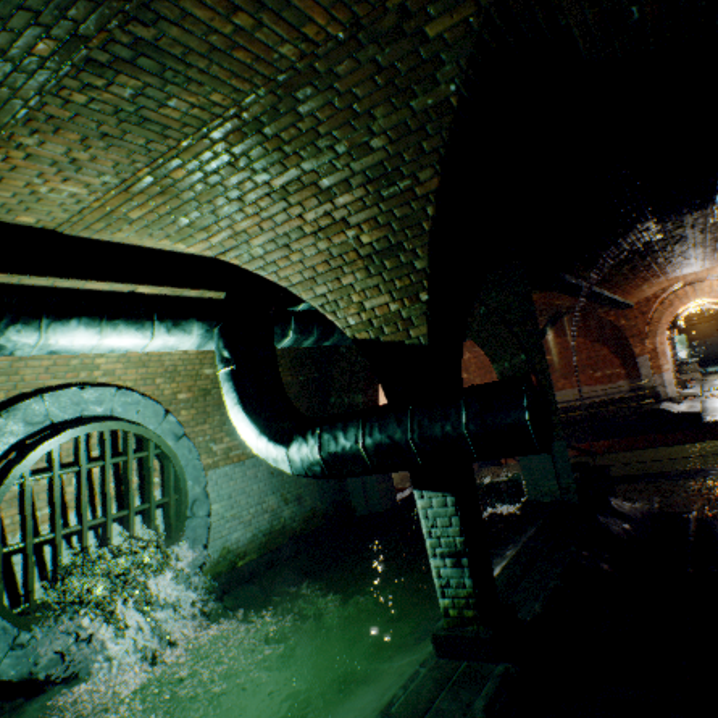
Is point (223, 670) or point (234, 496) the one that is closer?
point (223, 670)

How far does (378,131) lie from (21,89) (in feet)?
6.45

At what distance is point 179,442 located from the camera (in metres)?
7.85

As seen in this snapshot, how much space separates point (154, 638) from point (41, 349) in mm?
4475

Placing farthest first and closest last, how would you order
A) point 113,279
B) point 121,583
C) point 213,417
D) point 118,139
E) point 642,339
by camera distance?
1. point 642,339
2. point 213,417
3. point 121,583
4. point 113,279
5. point 118,139

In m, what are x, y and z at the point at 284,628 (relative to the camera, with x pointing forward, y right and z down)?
(7.20, -1.01, 3.74)

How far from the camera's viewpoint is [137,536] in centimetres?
740

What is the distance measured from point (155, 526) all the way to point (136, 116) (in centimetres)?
571

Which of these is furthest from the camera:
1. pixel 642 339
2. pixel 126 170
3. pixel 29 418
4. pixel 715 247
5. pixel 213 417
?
pixel 642 339

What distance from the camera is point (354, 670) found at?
18.0 ft

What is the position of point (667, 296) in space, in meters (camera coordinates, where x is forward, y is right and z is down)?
(20.35, 12.69, -2.58)

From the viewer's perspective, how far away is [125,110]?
10.4ft

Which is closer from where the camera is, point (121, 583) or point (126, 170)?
point (126, 170)

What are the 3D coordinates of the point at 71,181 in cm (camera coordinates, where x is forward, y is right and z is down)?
(384, -202, -125)

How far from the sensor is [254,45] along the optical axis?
2802 mm

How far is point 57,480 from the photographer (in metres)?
6.23

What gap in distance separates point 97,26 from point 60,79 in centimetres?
48

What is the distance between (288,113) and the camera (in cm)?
337

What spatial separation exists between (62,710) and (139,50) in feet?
21.5

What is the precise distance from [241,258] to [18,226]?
1720 mm

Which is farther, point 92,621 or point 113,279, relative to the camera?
point 92,621

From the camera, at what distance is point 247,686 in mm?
5989

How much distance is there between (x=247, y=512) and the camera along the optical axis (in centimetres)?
898
